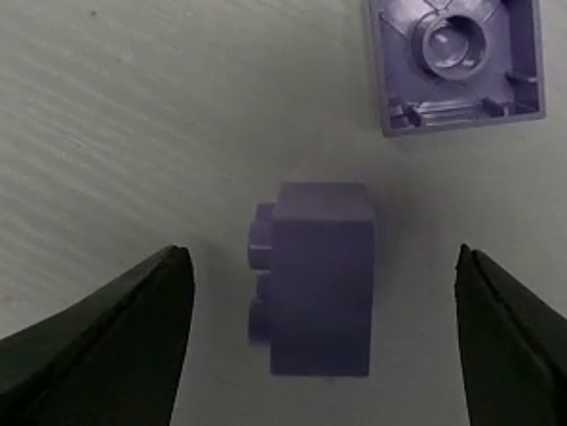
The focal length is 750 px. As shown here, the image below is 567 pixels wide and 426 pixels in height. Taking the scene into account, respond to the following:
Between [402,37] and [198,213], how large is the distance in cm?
6.1

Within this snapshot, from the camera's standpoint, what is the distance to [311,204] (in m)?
0.147

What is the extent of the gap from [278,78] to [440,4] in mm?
40

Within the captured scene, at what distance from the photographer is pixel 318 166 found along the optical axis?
166mm

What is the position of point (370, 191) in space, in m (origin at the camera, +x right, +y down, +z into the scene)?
(0.020, -0.005, 0.167)

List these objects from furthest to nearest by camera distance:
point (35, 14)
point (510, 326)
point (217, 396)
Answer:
point (217, 396) > point (35, 14) > point (510, 326)

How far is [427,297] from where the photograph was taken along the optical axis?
6.80 inches

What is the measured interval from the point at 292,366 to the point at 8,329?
7.4 cm

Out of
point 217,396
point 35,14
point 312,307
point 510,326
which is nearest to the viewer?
point 510,326

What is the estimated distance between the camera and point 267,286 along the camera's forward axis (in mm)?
144

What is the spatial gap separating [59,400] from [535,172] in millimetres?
117

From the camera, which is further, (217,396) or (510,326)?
(217,396)

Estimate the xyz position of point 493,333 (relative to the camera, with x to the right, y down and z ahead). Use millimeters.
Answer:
(31, 18, 109)

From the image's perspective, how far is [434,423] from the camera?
7.11 inches

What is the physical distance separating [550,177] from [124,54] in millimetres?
98

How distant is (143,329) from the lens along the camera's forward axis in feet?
0.392

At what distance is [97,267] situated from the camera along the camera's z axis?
0.174 m

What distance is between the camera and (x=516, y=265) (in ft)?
0.557

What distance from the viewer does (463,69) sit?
0.139m

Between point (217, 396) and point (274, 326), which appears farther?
point (217, 396)

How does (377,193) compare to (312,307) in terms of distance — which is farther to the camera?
(377,193)

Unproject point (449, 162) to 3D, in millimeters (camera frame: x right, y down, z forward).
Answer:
(37, -11, 165)

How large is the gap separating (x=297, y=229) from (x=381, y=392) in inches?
2.42
